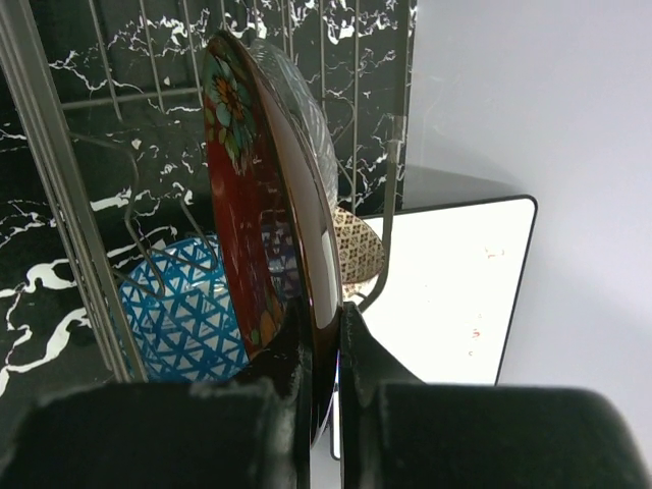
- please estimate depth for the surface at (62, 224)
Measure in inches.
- Approximately 9.3 inches.
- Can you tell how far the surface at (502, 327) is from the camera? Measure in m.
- 0.624 metres, roughly.
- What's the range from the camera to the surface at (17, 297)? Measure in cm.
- That's 23.2 centimetres.
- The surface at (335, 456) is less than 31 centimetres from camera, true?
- no
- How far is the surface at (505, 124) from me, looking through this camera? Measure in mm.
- Around 539 millimetres.
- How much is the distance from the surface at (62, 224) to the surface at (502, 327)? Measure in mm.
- ~596 millimetres
